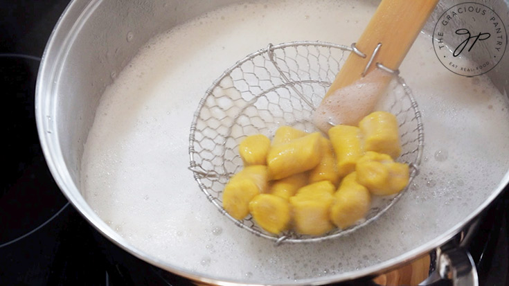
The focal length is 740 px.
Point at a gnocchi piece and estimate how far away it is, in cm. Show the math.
Pixel: (350, 202)
Endpoints: (342, 228), (356, 173)
Apparent size = √((356 − 342)² + (228 − 173)²) = 57 px
Real size ≈ 2.8 cm
Distance = focal length × real size / apparent size = 740 × 2.8 / 57 = 36.4 cm
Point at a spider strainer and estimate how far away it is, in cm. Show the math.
Pixel: (276, 106)
Endpoints: (191, 129), (415, 104)
Apparent size = √((415 − 191)² + (129 − 104)²) = 225 px
Real size ≈ 13.6 cm
Distance = focal length × real size / apparent size = 740 × 13.6 / 225 = 44.7 cm
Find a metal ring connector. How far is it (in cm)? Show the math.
Pixel: (371, 59)
Endpoints: (362, 76), (380, 43)
Apparent size = √((380 − 362)² + (76 − 43)²) = 38 px
Real size ≈ 2.1 cm
Distance = focal length × real size / apparent size = 740 × 2.1 / 38 = 40.9 cm
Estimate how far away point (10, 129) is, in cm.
44.0
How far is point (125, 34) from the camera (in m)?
0.46
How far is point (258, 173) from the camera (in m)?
0.38
